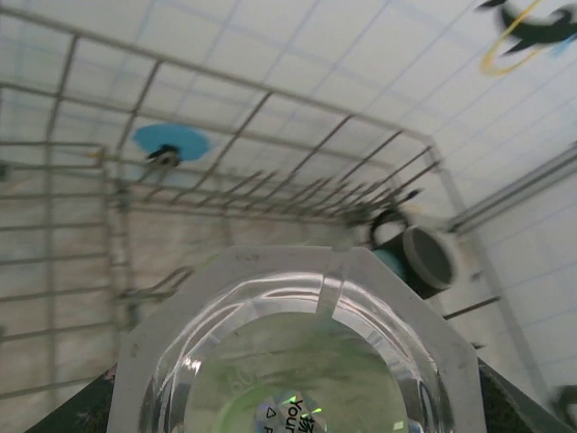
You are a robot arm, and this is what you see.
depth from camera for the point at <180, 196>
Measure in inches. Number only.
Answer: 18.7
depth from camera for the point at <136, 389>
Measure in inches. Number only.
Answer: 3.0
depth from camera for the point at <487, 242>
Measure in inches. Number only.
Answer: 32.4
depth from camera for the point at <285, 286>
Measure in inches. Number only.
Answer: 3.5
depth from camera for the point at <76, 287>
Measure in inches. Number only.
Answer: 14.2
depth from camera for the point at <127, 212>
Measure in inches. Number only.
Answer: 16.8
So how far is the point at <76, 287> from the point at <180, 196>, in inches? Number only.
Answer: 6.2
